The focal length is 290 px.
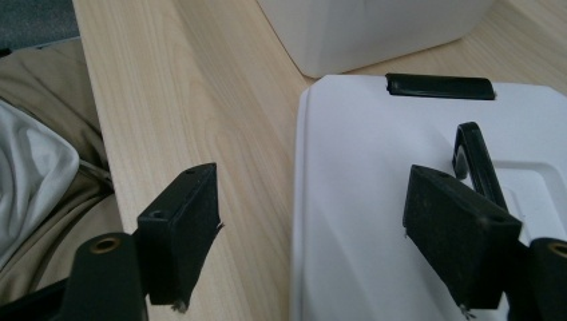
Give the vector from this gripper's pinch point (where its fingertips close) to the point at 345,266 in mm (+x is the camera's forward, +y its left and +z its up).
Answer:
(23, -20, -43)

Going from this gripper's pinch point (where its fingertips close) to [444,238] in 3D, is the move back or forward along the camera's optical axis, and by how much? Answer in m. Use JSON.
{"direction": "back", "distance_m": 0.032}

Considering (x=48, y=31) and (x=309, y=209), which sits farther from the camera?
(x=48, y=31)

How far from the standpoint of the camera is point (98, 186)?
29.4cm

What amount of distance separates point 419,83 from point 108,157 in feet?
0.671

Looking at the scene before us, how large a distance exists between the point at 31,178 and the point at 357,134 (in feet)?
0.916

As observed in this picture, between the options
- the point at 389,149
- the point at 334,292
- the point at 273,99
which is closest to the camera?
the point at 334,292

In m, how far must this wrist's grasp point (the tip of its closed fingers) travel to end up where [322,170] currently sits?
0.048

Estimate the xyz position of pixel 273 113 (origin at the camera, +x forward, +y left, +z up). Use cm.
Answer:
(20.7, 0.7, 3.4)

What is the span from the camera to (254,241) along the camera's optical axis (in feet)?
0.546

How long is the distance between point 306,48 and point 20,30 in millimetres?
1344

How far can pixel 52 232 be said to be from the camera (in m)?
0.243

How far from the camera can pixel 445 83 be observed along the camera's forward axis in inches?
7.27

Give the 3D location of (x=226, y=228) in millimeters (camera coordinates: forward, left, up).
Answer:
(169, 33, -39)

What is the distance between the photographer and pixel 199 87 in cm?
21.5

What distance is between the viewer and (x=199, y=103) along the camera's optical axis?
0.684 ft

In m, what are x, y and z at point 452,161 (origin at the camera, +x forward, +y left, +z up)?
(0.158, -0.093, 0.000)

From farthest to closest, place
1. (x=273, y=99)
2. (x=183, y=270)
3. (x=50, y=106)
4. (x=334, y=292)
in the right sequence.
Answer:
(x=50, y=106) → (x=273, y=99) → (x=334, y=292) → (x=183, y=270)

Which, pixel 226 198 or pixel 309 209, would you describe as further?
pixel 226 198

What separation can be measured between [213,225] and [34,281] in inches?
8.61

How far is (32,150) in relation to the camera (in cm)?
26.7

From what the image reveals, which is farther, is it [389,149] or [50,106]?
[50,106]

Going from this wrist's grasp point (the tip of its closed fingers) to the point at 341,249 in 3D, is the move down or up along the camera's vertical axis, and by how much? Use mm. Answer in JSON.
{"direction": "down", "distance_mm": 36}

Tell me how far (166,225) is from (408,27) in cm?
20.5

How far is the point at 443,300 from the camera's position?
11.5 cm

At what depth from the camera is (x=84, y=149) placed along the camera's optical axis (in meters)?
0.300
